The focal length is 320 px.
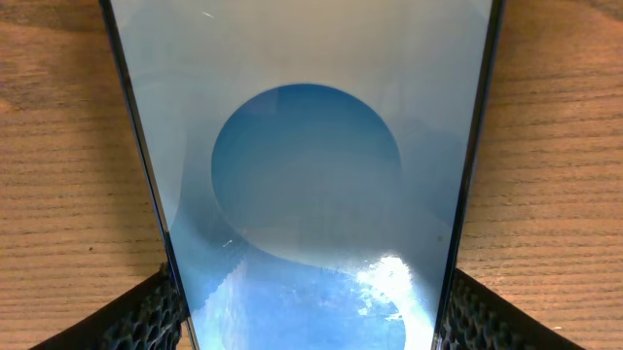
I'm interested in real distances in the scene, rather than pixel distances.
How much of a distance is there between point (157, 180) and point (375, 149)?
5.1 centimetres

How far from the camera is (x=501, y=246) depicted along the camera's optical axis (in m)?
0.09

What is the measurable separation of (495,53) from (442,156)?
0.03 meters

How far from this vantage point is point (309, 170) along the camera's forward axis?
7.2cm

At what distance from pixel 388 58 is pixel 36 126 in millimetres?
85

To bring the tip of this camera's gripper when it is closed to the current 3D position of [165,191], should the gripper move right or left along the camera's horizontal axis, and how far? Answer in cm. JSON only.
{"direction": "left", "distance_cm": 3.4}

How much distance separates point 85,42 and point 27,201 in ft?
0.16

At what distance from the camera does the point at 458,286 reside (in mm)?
87

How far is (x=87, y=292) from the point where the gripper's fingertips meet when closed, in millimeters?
70

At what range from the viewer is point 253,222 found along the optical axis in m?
0.08

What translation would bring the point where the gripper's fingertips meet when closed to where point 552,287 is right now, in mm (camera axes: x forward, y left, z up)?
(1, -75, -1)

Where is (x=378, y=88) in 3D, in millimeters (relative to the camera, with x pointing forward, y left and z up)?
(64, -13, 18)

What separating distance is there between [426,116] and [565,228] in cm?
5.8

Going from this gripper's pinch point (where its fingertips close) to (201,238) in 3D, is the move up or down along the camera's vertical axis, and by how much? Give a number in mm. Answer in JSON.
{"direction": "up", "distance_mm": 18}

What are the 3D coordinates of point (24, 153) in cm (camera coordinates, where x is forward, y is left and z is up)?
(8.0, 7.4, 0.6)

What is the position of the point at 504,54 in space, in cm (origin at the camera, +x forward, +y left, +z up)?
(7.0, -4.2, 2.7)

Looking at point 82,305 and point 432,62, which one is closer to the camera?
point 432,62

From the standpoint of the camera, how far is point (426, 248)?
0.263ft

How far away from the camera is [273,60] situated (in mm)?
62

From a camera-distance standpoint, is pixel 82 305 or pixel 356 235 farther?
pixel 82 305

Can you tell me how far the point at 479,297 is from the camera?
78 millimetres

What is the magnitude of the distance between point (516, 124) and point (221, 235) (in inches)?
3.05

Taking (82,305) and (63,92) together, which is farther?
(82,305)

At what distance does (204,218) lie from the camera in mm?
78

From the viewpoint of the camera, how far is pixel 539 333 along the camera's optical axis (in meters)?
0.06
